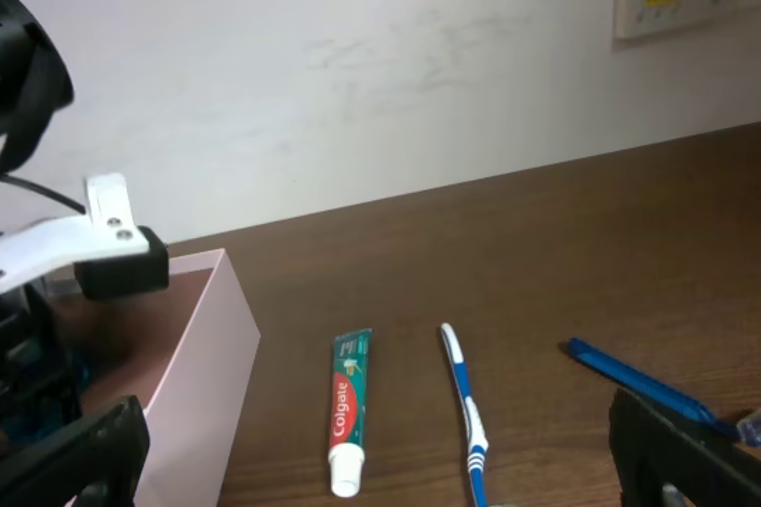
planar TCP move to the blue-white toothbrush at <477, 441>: right: 6.3 centimeters, then down: 13.6 centimeters
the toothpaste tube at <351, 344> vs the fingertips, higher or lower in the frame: higher
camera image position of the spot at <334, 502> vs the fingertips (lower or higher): lower
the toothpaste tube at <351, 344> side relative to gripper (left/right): left
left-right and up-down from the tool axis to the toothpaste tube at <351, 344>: left: 1.2 centimeters, then down: 14.4 centimeters
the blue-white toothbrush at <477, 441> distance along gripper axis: 12.1 centimeters
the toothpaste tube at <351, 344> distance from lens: 35.9 centimeters
